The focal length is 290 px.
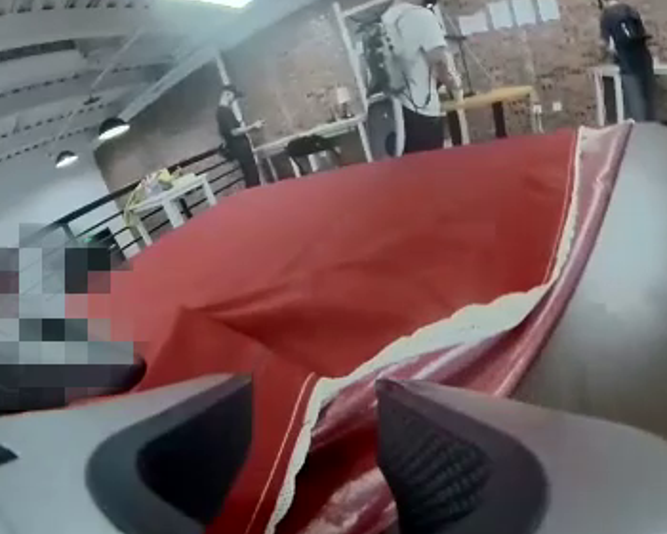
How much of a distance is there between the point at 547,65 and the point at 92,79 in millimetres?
6396

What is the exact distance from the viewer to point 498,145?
0.528 metres

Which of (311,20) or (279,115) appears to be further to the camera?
(279,115)

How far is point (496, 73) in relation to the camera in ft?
8.595

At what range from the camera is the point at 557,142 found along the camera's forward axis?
17.57 inches

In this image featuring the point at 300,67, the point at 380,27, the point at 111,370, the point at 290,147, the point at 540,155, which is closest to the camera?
the point at 111,370

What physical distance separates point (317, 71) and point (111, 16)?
2626 mm

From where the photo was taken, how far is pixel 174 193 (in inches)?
90.92

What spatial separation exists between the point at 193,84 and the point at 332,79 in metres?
2.504

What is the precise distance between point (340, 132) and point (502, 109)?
7.096 feet

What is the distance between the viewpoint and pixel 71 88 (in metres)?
2.859

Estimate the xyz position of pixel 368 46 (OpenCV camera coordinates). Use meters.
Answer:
(0.228, -1.289, 1.411)

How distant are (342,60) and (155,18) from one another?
8.070 ft

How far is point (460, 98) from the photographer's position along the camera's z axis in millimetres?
1716

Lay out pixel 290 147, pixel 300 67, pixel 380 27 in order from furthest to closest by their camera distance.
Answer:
pixel 300 67, pixel 290 147, pixel 380 27

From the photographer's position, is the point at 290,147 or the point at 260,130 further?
the point at 260,130

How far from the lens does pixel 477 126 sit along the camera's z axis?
304.1 centimetres

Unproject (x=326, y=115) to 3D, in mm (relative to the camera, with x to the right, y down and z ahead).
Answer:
(-74, -2090, 3643)

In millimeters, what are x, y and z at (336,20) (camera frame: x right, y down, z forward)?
(82, -3071, 2849)

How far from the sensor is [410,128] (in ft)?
5.120

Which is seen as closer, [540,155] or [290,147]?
[540,155]

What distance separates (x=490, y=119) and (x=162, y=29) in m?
4.220

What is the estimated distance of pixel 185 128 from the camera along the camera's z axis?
176.57 inches
